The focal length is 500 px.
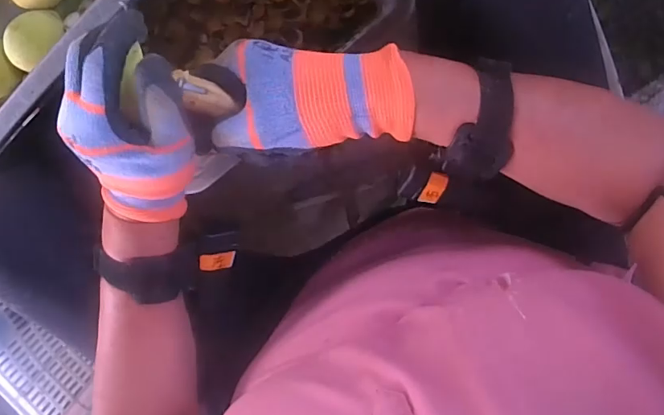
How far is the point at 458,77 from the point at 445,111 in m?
0.03

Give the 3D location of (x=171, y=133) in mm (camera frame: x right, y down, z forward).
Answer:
(-91, -42, 269)

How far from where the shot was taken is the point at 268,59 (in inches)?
11.19

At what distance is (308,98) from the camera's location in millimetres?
276

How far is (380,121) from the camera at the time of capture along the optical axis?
0.28 metres

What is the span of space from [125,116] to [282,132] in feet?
0.30

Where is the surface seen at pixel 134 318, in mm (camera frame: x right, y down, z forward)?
(-138, 83, 330)

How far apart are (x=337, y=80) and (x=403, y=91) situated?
3.9 centimetres

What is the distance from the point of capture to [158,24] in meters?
0.71

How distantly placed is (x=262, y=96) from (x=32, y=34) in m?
0.23

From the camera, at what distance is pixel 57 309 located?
0.36m

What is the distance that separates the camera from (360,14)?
718 millimetres

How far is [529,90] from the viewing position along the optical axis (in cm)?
27.8

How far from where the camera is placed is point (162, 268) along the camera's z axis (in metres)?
0.33

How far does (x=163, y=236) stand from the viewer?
32.8cm

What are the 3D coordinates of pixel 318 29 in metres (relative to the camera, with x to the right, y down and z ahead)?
(-0.013, -0.264, 0.710)
